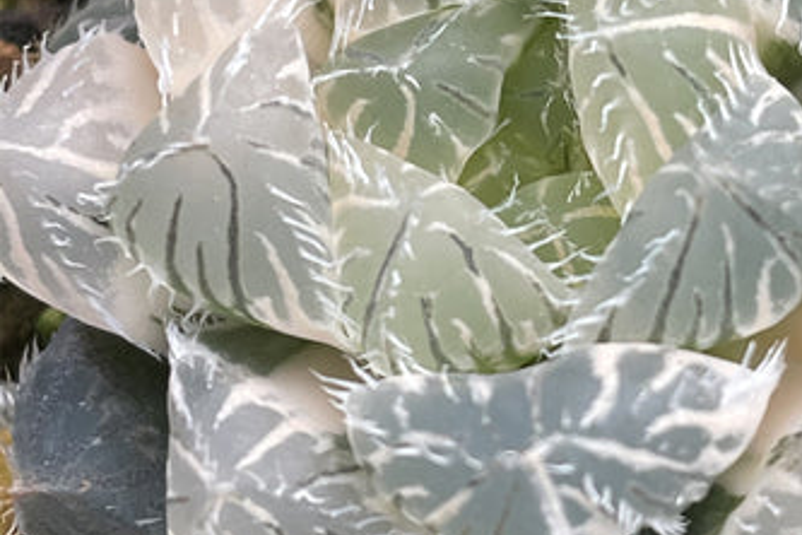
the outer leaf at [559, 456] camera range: 101 mm
